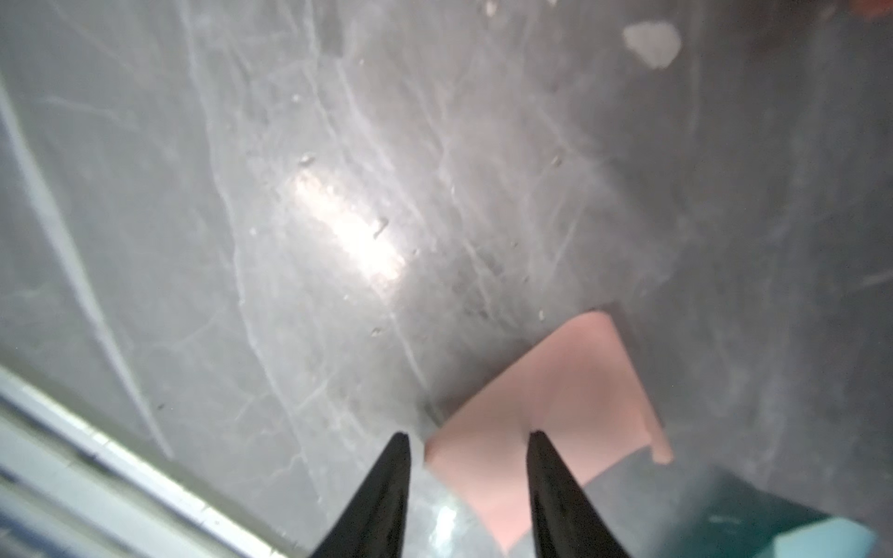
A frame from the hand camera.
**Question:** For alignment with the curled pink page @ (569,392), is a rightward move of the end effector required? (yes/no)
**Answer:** yes

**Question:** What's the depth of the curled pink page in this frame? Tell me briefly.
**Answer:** Around 98 millimetres.

